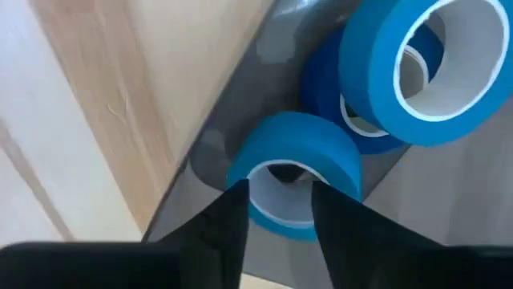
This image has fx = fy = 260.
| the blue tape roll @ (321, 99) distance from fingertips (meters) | 0.048 |
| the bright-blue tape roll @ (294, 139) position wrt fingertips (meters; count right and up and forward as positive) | [0.005, 0.021, 0.006] |
